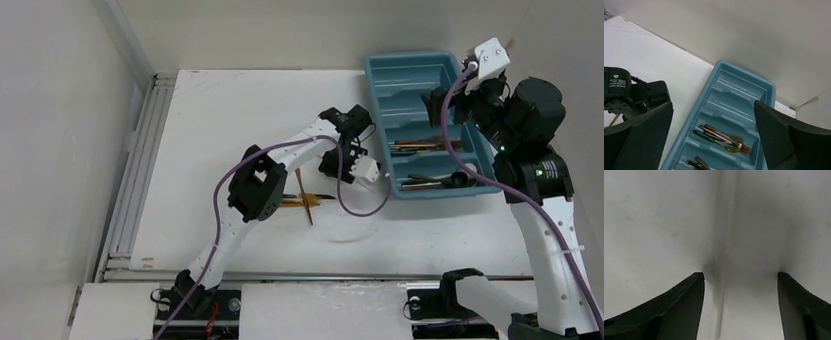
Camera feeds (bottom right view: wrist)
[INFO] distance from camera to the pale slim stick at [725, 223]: 4.9 in.
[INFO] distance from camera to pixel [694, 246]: 5.5 in.
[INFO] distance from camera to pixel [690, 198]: 4.7 in.
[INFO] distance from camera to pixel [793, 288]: 4.3 in.
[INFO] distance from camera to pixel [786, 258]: 5.2 in.
